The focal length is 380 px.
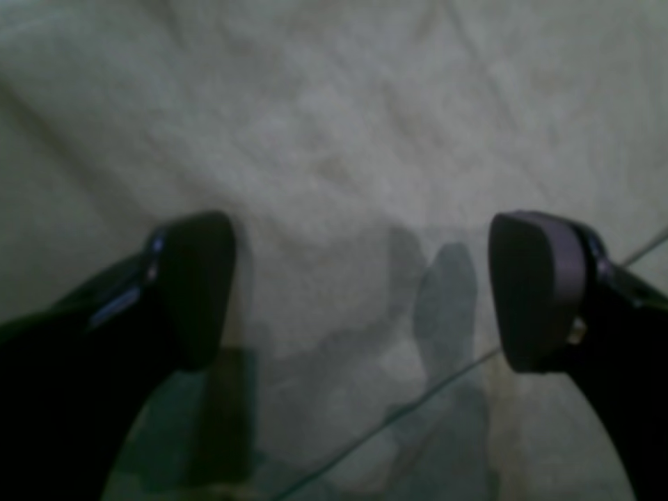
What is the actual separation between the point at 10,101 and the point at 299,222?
0.265 ft

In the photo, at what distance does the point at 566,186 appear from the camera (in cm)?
13.4

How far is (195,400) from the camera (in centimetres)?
11.6

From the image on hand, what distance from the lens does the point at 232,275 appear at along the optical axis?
11.6 cm

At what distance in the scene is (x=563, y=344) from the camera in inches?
2.76

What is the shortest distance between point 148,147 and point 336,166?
5.3 cm

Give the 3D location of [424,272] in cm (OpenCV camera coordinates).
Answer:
(3.0, 0.7, 12.4)

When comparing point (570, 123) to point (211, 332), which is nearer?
point (211, 332)

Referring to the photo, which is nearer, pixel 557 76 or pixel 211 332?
pixel 211 332

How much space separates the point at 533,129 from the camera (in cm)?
13.1

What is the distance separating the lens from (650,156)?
0.461ft

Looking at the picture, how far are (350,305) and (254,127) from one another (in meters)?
0.06

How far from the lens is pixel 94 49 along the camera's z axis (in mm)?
109

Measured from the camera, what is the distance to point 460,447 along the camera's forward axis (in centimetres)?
12.8

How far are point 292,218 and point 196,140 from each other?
0.114 ft

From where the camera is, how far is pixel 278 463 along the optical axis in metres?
0.12

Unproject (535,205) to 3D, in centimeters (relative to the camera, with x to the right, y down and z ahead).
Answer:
(7.4, -1.6, 13.2)

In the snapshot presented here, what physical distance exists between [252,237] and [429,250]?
57mm

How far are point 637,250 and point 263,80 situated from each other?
0.508 feet

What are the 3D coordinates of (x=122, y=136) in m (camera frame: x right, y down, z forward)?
(-0.058, -0.031, 0.110)
